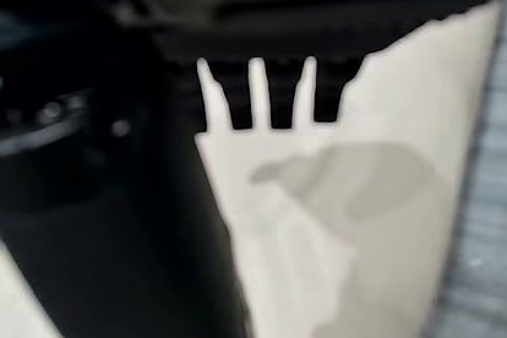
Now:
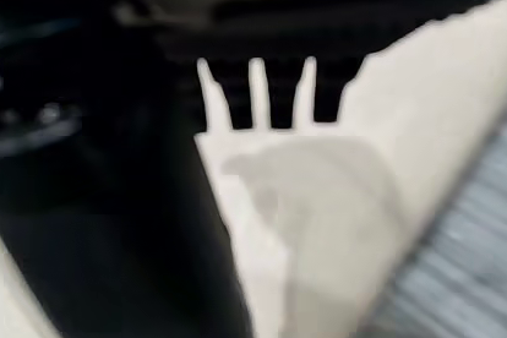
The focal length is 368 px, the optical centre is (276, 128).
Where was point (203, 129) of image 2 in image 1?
on the gripper
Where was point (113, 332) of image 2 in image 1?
on the gripper
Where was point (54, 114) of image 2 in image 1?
on the gripper
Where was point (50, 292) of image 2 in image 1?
on the gripper
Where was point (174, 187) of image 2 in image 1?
on the gripper
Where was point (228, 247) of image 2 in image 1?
on the gripper
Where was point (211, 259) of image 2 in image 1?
on the gripper
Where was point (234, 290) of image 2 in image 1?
on the gripper
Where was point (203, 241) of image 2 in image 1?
on the gripper
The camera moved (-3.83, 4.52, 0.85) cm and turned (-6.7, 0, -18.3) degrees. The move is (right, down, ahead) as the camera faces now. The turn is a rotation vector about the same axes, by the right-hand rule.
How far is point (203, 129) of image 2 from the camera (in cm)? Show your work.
In image 1: it moves with the camera, so can't triangulate
Depth: about 12.4 cm
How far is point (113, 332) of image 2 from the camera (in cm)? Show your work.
In image 1: it moves with the camera, so can't triangulate
Depth: about 7.0 cm
